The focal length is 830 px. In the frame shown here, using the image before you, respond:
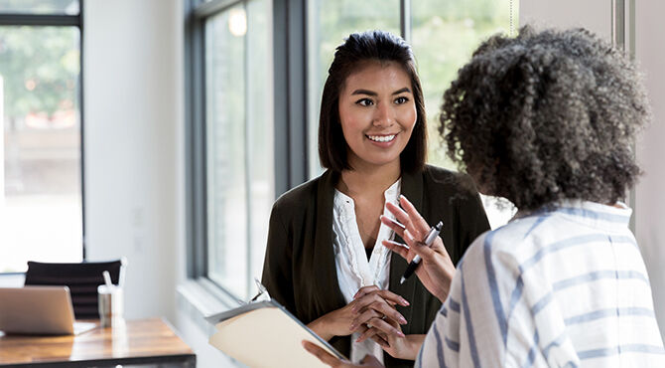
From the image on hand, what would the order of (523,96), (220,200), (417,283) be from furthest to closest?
(220,200) → (417,283) → (523,96)

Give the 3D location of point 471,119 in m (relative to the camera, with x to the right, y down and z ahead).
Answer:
(0.19, -0.09, 1.12)

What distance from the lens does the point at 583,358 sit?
3.56ft

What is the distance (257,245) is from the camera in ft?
15.3

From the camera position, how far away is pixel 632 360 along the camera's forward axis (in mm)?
1145

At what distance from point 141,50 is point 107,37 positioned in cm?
25

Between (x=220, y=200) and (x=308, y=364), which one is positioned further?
(x=220, y=200)

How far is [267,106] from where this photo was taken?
4.16 metres

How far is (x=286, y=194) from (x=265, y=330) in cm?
61

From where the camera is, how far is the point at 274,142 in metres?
4.07

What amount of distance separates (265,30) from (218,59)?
105cm

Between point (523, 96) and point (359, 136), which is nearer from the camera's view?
point (523, 96)

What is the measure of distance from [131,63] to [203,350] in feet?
7.10

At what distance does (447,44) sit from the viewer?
105 inches

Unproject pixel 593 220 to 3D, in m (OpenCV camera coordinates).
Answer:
(0.35, 0.05, 1.12)

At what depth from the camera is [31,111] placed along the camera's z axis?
606 centimetres

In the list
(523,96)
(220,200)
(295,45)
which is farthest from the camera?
(220,200)

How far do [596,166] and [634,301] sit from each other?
200mm

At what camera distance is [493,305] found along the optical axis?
102 cm

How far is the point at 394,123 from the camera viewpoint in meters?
1.86

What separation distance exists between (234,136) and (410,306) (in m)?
3.41

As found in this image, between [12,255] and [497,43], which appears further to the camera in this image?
[12,255]

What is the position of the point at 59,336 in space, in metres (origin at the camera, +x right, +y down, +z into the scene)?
(-1.14, 0.63, 3.46)
